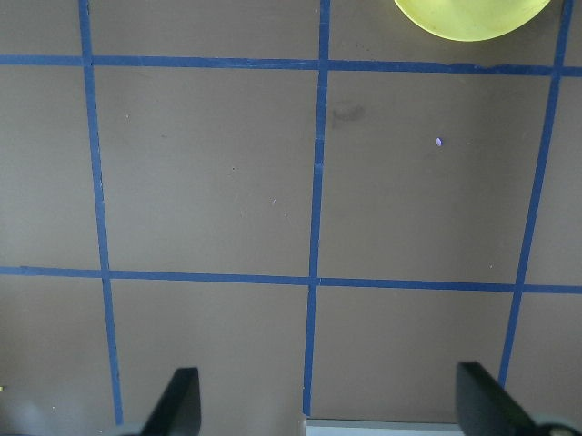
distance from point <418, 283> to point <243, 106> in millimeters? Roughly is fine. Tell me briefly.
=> Straight line: 280mm.
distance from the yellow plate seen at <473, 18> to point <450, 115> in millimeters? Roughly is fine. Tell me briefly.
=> Straight line: 93mm.
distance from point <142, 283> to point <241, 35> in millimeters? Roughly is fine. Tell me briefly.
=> Straight line: 300mm.
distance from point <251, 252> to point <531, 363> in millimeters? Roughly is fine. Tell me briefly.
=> Straight line: 366mm.
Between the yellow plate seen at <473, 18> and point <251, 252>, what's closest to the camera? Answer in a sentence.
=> The yellow plate seen at <473, 18> is in front.
